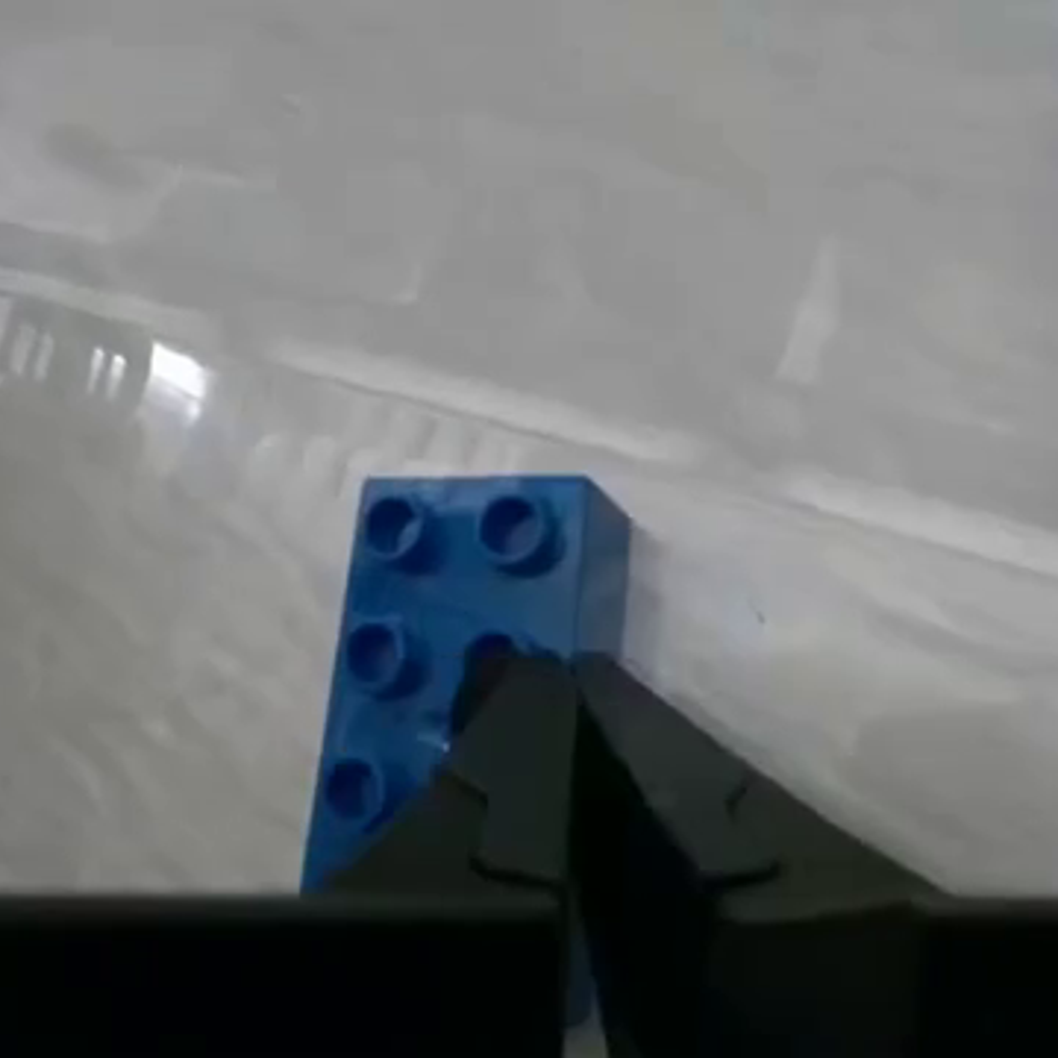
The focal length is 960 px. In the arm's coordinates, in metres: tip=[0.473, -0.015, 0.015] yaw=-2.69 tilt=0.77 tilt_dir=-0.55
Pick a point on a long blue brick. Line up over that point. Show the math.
Long blue brick: pixel (430, 662)
Going straight down, the gripper lands at: (629, 709)
Gap right in the picture ≈ -0.016 m
Gap up in the picture ≈ 0.004 m
Picture right, in the arm's axes = (cos(yaw), sin(yaw)) = (cos(-2.69), sin(-2.69)) = (-0.900, -0.436)
Picture up, in the arm's axes = (-sin(yaw), cos(yaw)) = (0.436, -0.900)
Move = gap right × picture right + gap up × picture up = -0.016 × (-0.900, -0.436) + 0.004 × (0.436, -0.900) = (0.016, 0.003) m
Target = tip + move = (0.473, -0.015) + (0.016, 0.003) = (0.489, -0.012) m
Length of the move = √(0.016² + 0.003²) = 0.016 m
Already lined up (within 0.02 m)? 0.016 < 0.02, so yes
